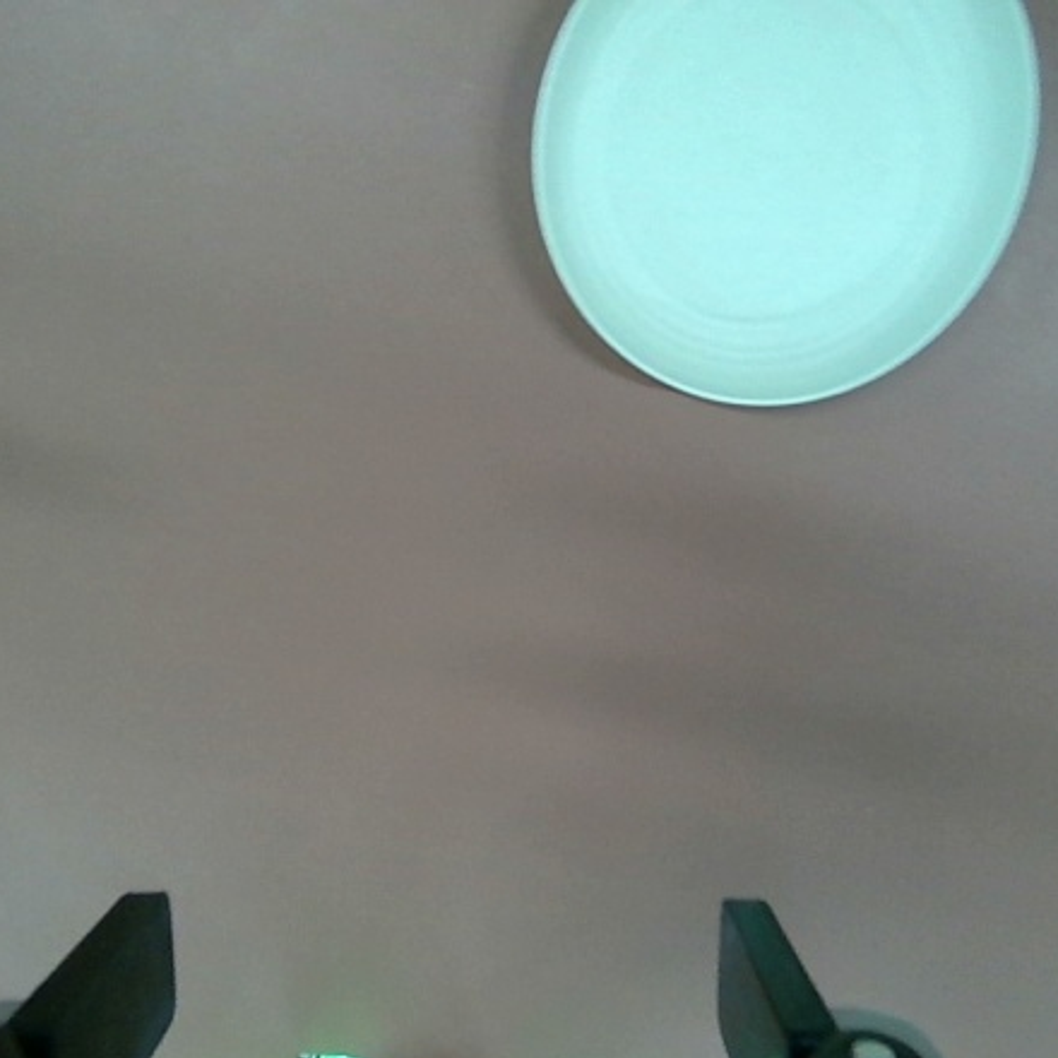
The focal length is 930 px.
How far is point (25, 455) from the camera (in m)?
0.491
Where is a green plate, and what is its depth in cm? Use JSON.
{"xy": [787, 181], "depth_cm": 44.0}
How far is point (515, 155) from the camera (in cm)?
43.9
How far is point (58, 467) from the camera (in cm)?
49.4
